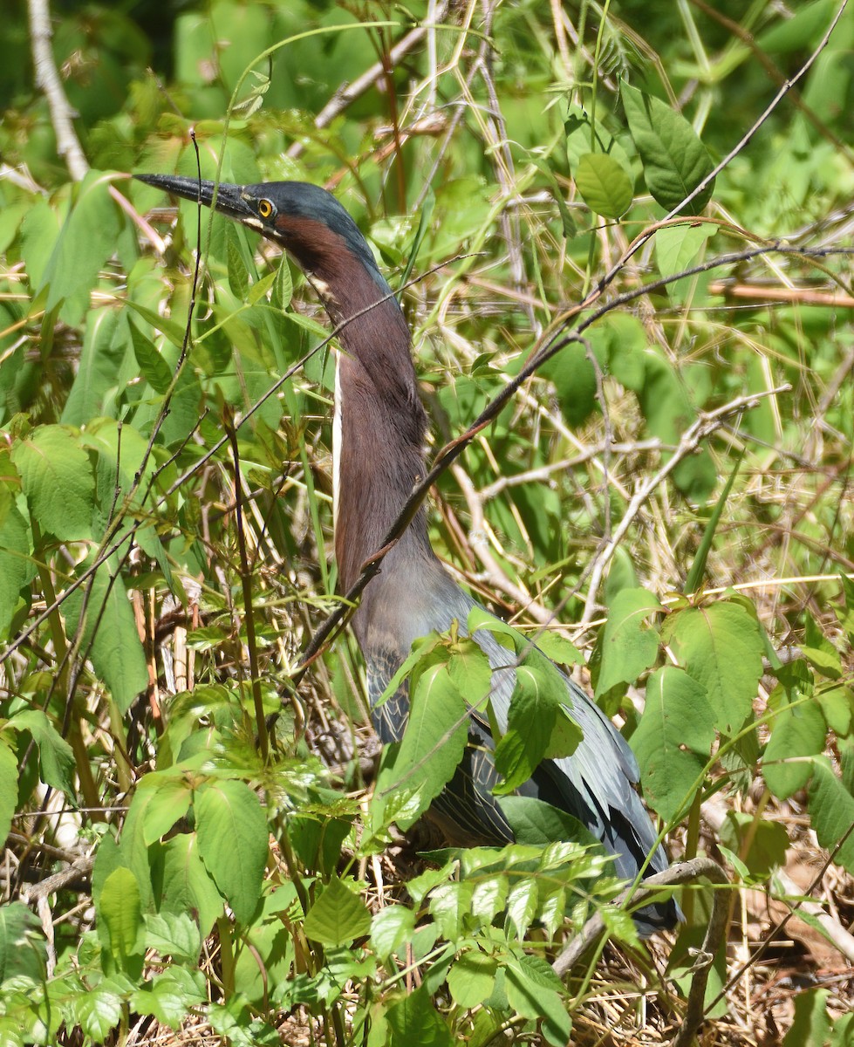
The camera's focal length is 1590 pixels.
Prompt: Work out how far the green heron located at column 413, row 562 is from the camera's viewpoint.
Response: About 79.0 centimeters

